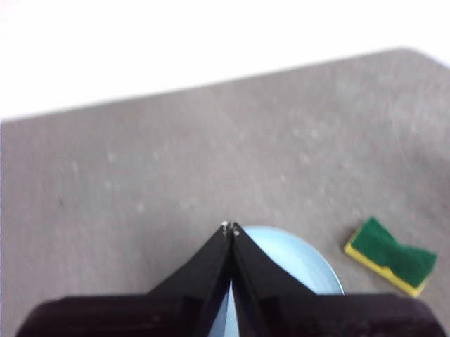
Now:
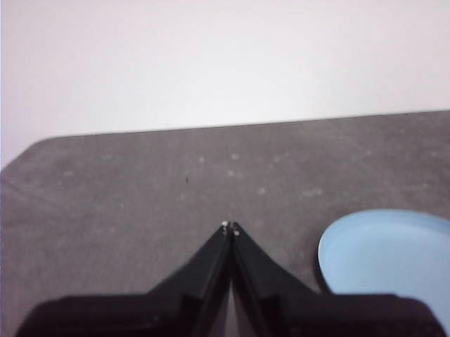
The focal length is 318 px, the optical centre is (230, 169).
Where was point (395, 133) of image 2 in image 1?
[268, 104]
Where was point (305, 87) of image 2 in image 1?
[182, 55]
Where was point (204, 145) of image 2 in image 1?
[77, 140]
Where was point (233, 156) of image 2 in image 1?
[109, 154]
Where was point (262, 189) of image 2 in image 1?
[140, 203]
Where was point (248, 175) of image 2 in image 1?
[126, 183]
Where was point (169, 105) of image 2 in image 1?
[25, 89]
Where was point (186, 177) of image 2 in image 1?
[58, 195]
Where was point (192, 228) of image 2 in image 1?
[69, 271]
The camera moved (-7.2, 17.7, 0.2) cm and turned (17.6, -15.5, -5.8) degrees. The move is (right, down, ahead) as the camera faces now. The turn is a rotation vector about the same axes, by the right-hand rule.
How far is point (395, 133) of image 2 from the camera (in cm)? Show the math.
Same point in image 1: (268, 104)
Lens distortion: small
Corrected for the turn = (268, 104) rotated by (-17.6, 15.5, 5.8) degrees = (362, 211)
Parallax in y = 211 - 133 = 78 px
Pixels from centre = 211 - 169 = 42 px
Depth = (focal length * move down - pixels from centre * move ahead) / parallax = (318 * 17.7 - 42 * 0.2) / 78 = (5628.6 - 8.4) / 78 = 5620.2 / 78 = 72.1 cm
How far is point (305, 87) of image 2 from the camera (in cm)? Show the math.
Same point in image 1: (182, 55)
Lens distortion: small
Corrected for the turn = (182, 55) rotated by (-17.6, 15.5, 5.8) degrees = (276, 158)
Parallax in y = 158 - 87 = 71 px
Pixels from centre = 158 - 169 = -11 px
Depth = (focal length * move down - pixels from centre * move ahead) / parallax = (318 * 17.7 - (-11) * 0.2) / 71 = (5628.6 - (-2.2)) / 71 = 5630.8 / 71 = 79.3 cm
